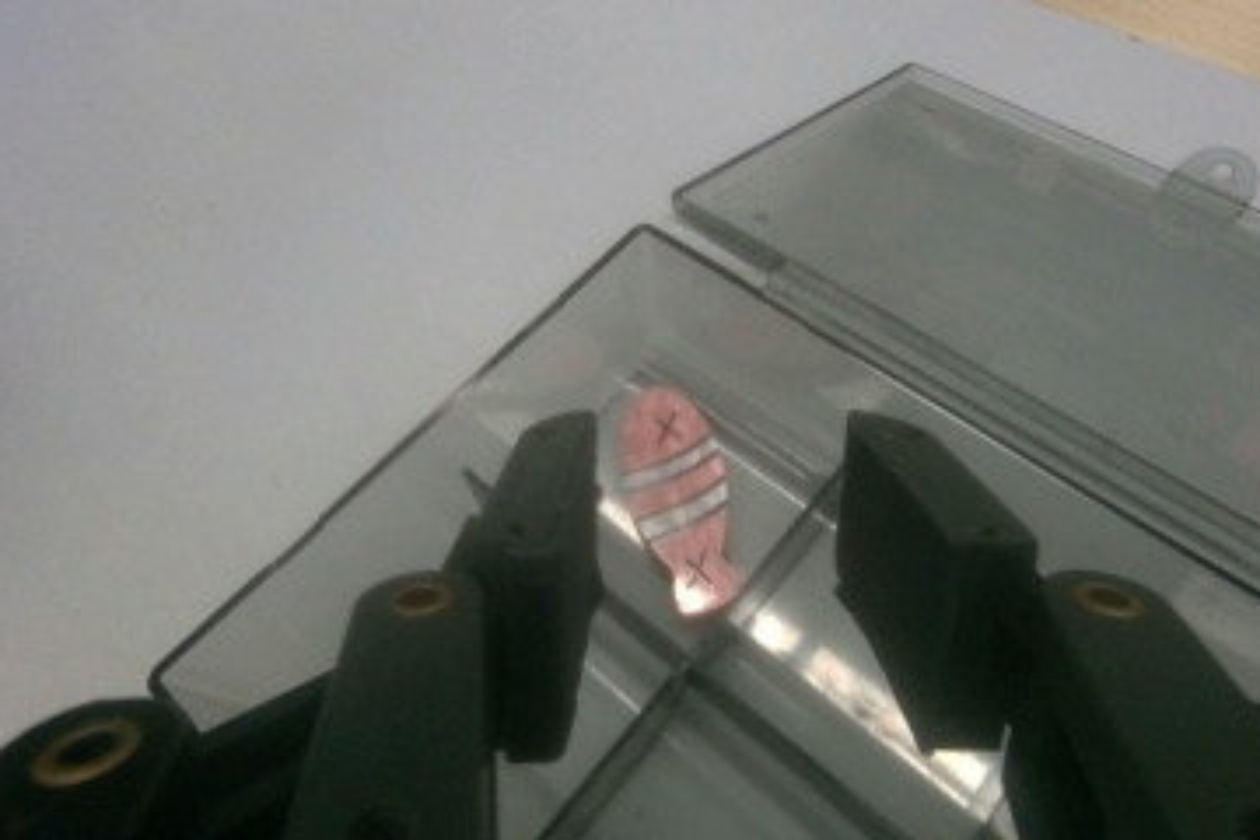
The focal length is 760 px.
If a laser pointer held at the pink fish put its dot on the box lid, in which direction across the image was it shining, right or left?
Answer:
right
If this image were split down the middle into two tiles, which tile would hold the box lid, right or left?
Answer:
right
